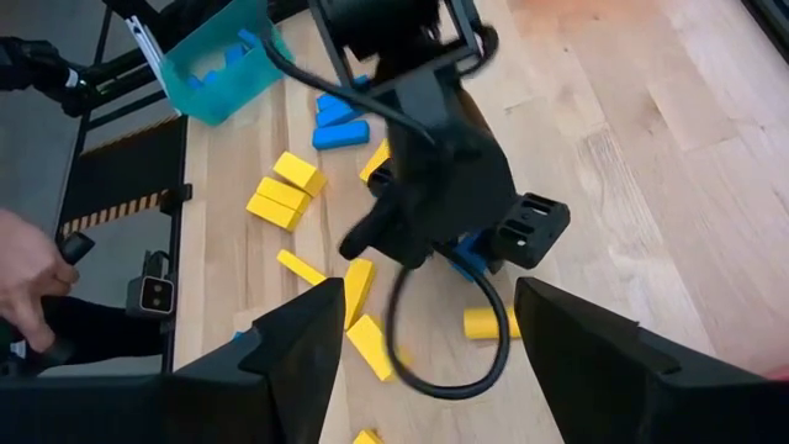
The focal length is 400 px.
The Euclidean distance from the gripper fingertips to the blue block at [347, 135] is 42 cm.
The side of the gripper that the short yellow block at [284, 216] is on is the left.
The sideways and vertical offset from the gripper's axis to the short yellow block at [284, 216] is 15 cm to the left and 11 cm down.
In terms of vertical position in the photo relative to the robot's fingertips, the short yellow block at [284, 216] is further up.
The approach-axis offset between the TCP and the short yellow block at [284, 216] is 37 cm.
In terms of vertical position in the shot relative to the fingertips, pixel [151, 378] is further down.
